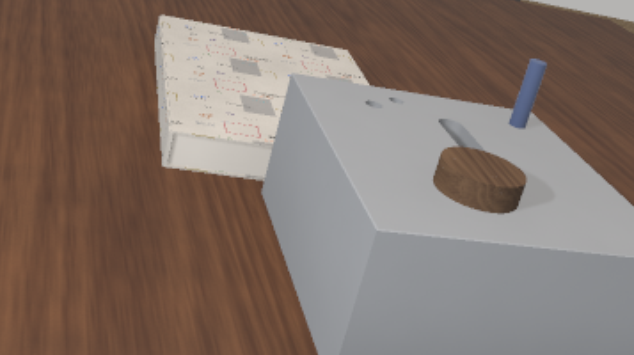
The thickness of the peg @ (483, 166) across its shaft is 0.03 meters.
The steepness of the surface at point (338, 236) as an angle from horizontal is 90 degrees.
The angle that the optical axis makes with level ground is 24 degrees.
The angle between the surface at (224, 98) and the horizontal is 0 degrees.
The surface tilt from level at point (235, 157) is 90 degrees.
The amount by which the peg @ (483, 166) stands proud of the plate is 0.01 meters.
